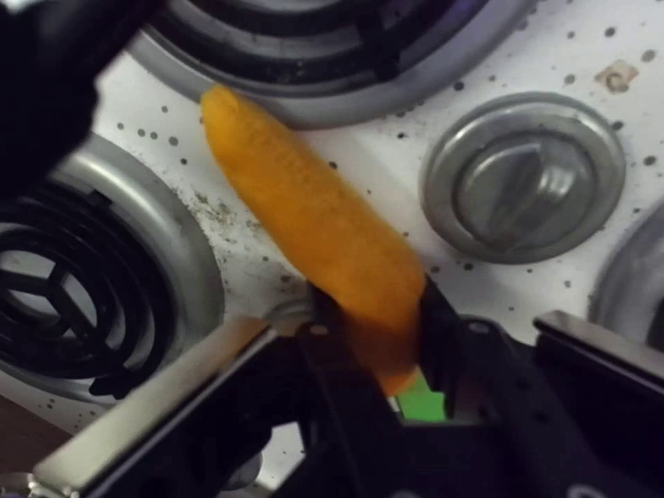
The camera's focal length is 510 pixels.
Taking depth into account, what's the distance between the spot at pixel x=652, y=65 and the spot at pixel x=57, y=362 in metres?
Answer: 0.233 m
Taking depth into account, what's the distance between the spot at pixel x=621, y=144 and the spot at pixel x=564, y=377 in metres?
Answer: 0.066 m
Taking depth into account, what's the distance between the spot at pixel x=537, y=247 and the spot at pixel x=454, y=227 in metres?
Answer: 0.022 m
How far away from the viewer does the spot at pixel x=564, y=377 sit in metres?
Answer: 0.103 m
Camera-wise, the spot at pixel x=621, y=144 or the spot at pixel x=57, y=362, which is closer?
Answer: the spot at pixel x=621, y=144
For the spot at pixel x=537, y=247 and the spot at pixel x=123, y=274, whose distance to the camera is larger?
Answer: the spot at pixel x=123, y=274
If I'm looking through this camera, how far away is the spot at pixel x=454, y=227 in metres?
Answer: 0.146 m
